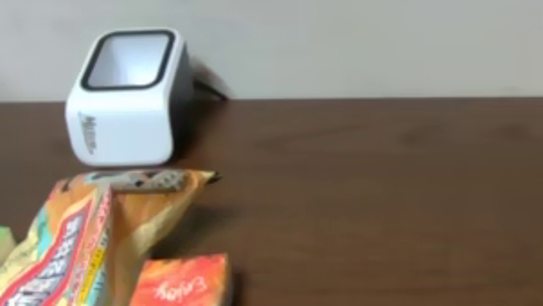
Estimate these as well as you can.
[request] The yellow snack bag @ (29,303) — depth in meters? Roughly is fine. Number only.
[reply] 0.33
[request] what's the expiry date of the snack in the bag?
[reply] Can't tell from the photo.
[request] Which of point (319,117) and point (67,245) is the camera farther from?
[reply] point (319,117)
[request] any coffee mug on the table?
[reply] No, there's no coffee mug in view.
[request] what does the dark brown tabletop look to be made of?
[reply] Wood or wood-look laminate.
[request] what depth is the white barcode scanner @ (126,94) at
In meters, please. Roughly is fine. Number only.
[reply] 0.51
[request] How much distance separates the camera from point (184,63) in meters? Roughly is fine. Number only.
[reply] 0.56
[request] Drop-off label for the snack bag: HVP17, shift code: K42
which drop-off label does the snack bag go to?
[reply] The snack bag goes to HVP17.
